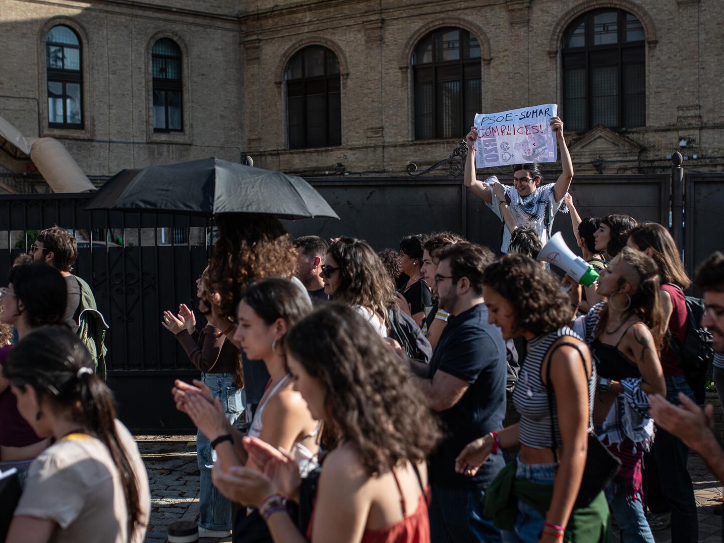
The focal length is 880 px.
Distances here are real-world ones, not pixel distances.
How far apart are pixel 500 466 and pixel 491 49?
23.4 m

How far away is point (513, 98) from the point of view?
25.9 meters

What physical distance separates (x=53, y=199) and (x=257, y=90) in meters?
22.6

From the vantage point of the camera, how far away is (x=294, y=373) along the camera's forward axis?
281cm

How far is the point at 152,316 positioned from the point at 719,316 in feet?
22.0

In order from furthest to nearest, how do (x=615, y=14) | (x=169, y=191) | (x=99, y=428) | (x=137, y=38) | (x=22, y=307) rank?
(x=137, y=38) → (x=615, y=14) → (x=169, y=191) → (x=22, y=307) → (x=99, y=428)

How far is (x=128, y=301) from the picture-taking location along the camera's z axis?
8.74m

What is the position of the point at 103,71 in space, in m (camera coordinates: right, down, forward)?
(-8.39, -6.51, 28.70)

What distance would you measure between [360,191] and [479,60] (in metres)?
17.8

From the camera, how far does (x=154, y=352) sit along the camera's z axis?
28.9 feet

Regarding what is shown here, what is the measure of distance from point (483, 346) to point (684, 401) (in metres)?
1.37

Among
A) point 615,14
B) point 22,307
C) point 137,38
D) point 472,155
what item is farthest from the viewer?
point 137,38

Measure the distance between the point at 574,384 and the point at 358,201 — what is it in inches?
273

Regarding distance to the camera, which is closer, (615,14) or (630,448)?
(630,448)

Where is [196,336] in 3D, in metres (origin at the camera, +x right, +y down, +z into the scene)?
(-1.59, 0.63, 8.51)

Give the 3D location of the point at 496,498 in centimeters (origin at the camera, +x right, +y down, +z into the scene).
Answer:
(57, 97, 374)

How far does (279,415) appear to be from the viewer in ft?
10.2

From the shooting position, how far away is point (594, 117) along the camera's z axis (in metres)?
25.3

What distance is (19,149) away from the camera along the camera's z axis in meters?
27.4

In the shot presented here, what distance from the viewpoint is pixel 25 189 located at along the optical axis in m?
27.8

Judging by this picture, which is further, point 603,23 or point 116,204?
point 603,23

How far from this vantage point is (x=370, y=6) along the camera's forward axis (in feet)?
91.2

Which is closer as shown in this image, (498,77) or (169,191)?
(169,191)
